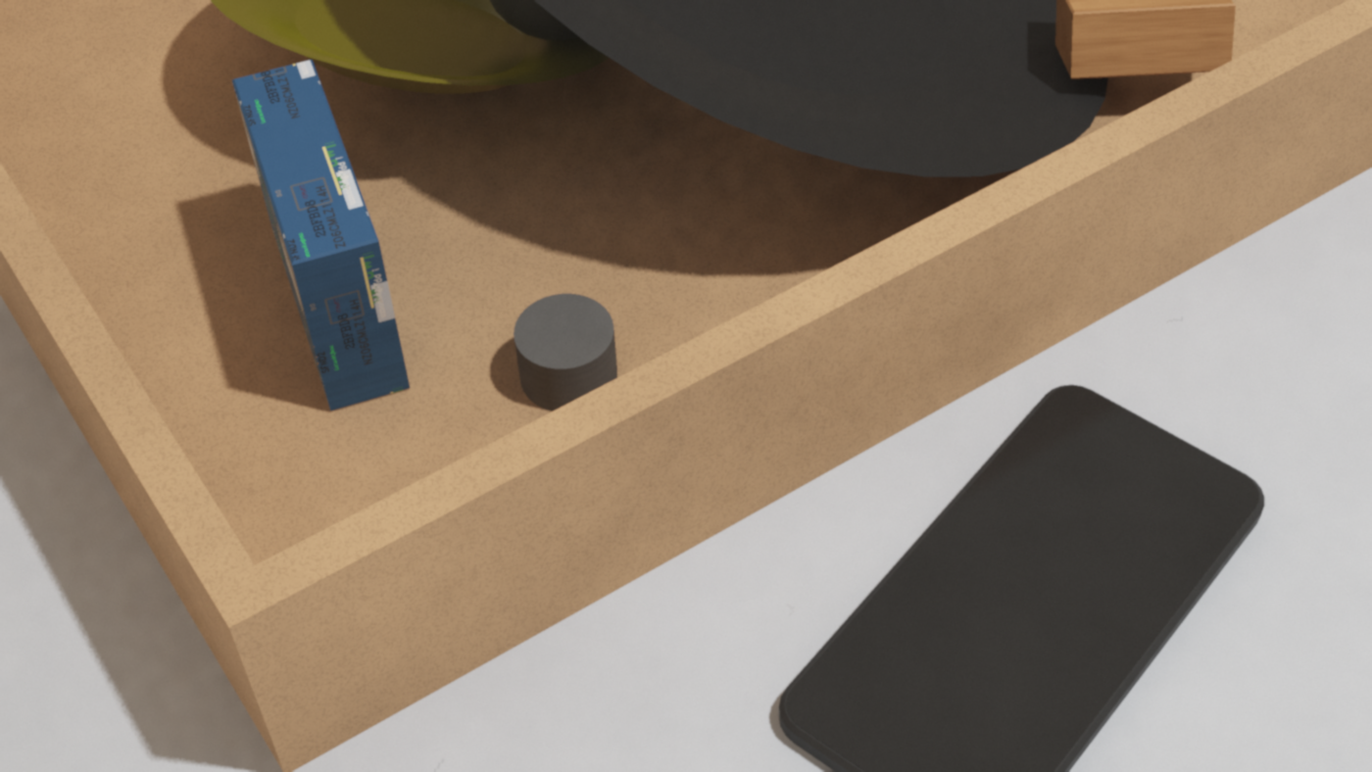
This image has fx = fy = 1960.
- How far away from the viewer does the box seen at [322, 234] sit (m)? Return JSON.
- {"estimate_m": 0.571}
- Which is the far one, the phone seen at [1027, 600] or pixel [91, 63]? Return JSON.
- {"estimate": "pixel [91, 63]"}
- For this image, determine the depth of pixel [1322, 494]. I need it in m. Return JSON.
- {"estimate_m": 0.590}
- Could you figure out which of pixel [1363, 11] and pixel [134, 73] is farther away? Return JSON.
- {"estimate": "pixel [134, 73]"}
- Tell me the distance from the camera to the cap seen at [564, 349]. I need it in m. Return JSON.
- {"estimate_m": 0.603}
